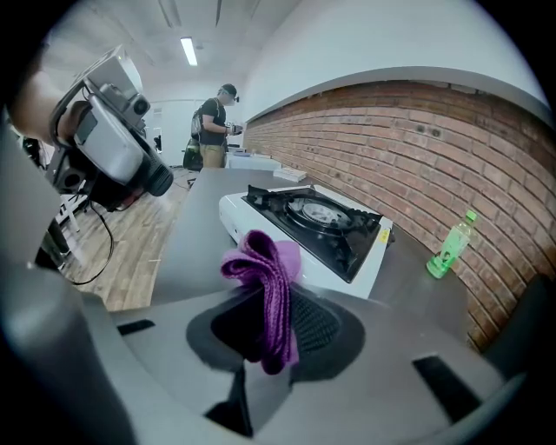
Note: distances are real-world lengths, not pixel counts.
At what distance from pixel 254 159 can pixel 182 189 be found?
1823 millimetres

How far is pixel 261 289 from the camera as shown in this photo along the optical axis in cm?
9.2

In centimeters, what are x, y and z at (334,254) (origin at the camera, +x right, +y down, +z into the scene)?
(6.8, 4.0, 14.4)

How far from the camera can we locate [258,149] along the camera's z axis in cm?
229.7

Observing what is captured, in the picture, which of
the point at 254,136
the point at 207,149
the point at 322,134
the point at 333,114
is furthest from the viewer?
the point at 254,136

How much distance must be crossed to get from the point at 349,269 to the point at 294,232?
0.081 meters

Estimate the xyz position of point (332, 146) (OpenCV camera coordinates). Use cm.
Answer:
(39.0, -51.0, 79.7)

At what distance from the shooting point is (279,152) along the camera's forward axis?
1.535 meters

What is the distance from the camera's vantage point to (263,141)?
204.3cm

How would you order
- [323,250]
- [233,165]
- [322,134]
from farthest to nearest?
[233,165] > [322,134] > [323,250]

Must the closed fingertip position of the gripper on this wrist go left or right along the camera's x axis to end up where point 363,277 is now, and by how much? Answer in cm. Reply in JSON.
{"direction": "right", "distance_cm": 10.0}

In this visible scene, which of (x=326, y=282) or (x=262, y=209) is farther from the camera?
(x=262, y=209)

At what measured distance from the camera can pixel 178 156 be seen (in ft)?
10.360

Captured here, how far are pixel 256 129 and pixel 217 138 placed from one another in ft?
4.463

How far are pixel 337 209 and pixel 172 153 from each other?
184.56 inches

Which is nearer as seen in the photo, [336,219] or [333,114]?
[336,219]

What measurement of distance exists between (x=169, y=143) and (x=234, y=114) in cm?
212.5

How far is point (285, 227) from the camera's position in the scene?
180 mm

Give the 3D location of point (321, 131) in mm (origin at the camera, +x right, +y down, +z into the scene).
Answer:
(348, -684, 872)

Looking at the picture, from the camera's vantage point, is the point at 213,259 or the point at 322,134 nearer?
the point at 213,259

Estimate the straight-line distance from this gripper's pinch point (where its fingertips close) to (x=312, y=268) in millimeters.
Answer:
48

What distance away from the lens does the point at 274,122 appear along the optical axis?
5.303ft

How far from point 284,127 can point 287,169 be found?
0.892m

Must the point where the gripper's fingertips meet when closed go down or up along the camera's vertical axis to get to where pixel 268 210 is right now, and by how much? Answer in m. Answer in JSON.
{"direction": "up", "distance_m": 0.068}

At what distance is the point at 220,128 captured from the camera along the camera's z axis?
1.311 metres

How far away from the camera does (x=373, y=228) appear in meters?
0.225

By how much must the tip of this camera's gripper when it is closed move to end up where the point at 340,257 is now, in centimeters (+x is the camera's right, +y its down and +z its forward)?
(8.1, -1.0, 3.0)
